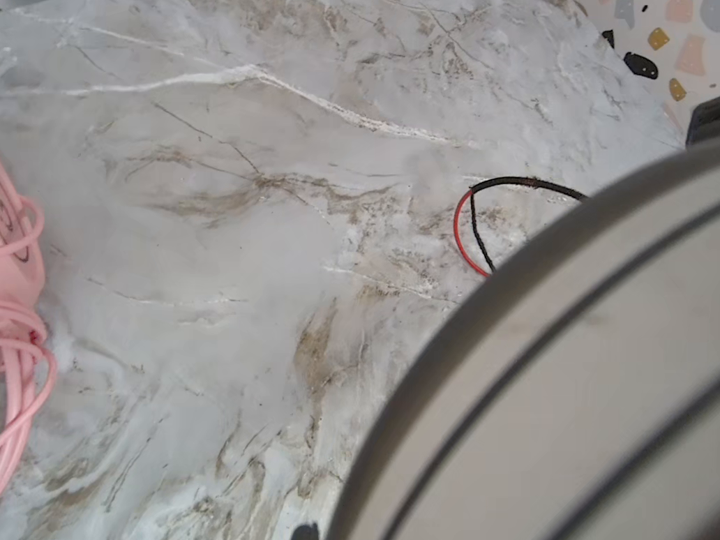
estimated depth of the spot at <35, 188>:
30.5 cm
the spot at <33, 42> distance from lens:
34.2 cm
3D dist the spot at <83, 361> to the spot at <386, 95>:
31.5 cm
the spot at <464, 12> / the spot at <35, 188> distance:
43.3 cm
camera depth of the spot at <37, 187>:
30.6 cm
